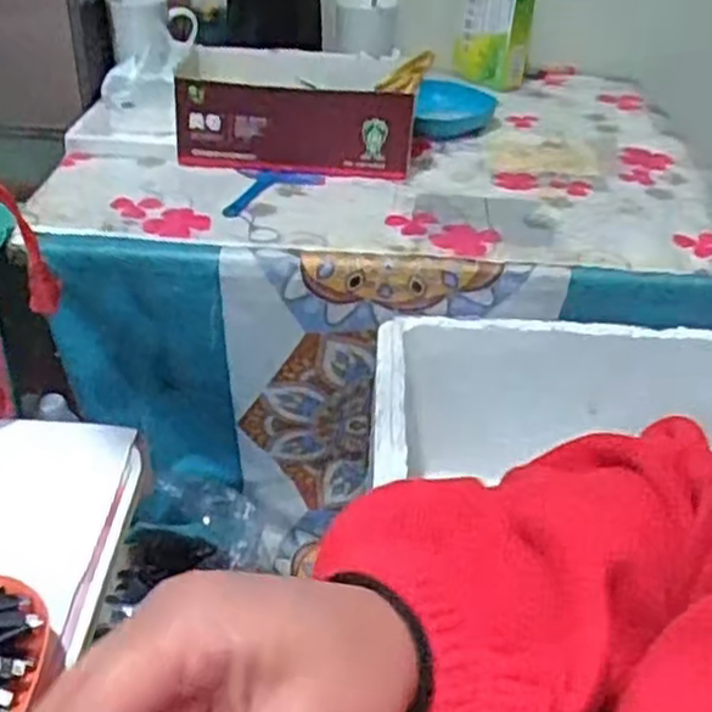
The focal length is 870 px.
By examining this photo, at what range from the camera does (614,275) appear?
80.5 cm

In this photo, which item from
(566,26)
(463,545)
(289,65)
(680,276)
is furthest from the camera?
(566,26)

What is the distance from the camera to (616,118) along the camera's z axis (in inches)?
45.16

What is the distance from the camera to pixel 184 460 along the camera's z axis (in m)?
0.966

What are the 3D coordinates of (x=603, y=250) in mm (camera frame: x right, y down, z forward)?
(229, -97, 826)

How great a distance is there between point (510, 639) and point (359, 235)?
598mm

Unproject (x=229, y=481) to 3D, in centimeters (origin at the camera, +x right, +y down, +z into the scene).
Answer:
(-14.7, 14.6, 99.3)

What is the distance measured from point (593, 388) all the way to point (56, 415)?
0.655 meters

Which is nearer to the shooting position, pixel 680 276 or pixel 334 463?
pixel 680 276

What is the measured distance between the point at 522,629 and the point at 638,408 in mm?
596

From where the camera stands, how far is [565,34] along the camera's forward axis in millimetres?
1209

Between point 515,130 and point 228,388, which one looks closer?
point 228,388

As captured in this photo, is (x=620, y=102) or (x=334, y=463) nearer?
(x=334, y=463)

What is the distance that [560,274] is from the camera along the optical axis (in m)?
0.805

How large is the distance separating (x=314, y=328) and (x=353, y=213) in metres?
0.122

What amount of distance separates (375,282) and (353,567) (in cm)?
53.0

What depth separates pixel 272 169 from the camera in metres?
0.941

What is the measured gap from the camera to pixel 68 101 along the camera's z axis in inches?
38.42

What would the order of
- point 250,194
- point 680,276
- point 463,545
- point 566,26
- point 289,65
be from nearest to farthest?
point 463,545 < point 680,276 < point 250,194 < point 289,65 < point 566,26

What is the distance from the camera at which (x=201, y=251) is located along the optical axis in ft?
2.626

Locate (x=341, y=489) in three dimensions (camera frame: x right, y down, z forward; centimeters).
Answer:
(-1.8, 15.9, 101.6)

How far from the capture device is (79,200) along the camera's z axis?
844mm

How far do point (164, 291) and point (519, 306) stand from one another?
33.4cm
